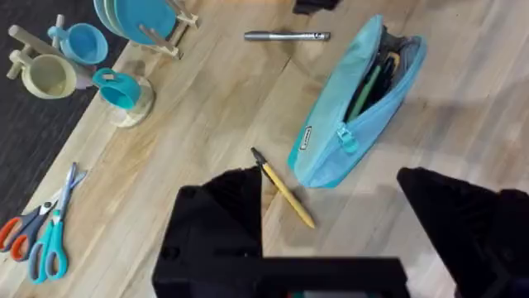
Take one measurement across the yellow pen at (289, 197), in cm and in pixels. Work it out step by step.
True span: about 14.8 cm
Endpoints: (251, 148), (314, 228)
Span in pixels = sqrt((314 - 251)^2 + (228 - 148)^2) = 102 px
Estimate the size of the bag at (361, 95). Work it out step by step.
True span: about 23.3 cm
Endpoints: (304, 184), (399, 38)
Span in pixels = sqrt((399 - 304)^2 + (184 - 38)^2) = 174 px
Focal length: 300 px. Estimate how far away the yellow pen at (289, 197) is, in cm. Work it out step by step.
Distance from the camera = focal length * true span / span in pixels = 300 * 14.8 / 102 = 43.5 cm
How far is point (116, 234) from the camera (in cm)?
50.0
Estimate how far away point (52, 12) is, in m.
2.000
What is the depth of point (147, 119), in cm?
53.4
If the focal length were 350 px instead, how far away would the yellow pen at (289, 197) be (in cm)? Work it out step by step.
Distance from the camera = focal length * true span / span in pixels = 350 * 14.8 / 102 = 50.8 cm
